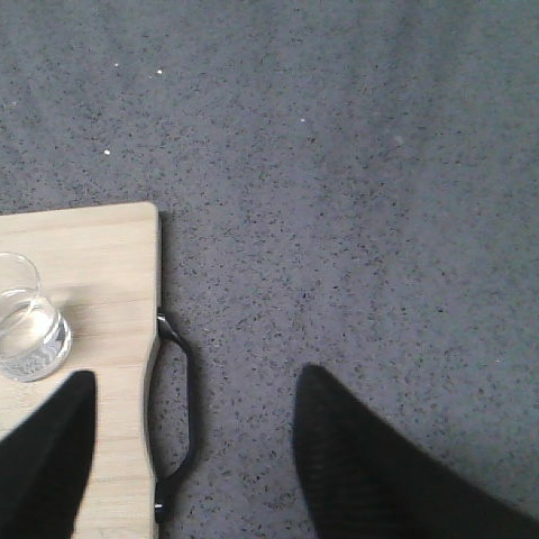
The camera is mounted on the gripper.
- how far in front of the tool tip is the black handle at (x=167, y=485), along the approach
No need to be exact.
- about 12 centimetres
- How far forward is the cup at (x=33, y=347), measured from the fingertips along where the gripper points? No need to be exact.
- about 15 centimetres
- Looking at the gripper, is the black handle at (x=167, y=485) off to its left or its right?
- left
- In the camera on the hand, the black handle at (x=167, y=485) is how much up or down from the gripper center line? No need to be exact.
- down 13 centimetres
- Is the cup at (x=33, y=347) on the gripper's right or left side?
- left
